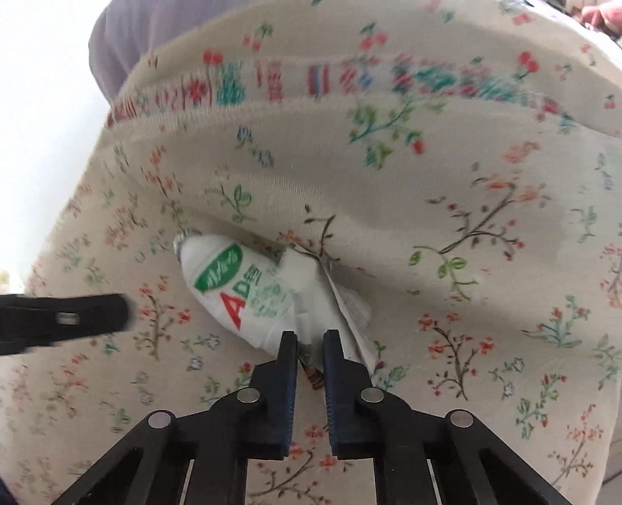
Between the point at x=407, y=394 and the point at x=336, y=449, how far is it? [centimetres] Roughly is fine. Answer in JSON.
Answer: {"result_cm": 9}
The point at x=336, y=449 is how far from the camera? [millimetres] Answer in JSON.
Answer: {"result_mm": 61}
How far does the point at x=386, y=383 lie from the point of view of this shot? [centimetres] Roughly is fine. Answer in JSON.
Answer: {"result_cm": 14}
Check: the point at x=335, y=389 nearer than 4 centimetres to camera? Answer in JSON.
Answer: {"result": false}
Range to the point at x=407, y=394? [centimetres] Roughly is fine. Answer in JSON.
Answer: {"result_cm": 13}
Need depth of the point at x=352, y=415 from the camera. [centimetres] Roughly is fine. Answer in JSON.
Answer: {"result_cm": 7}
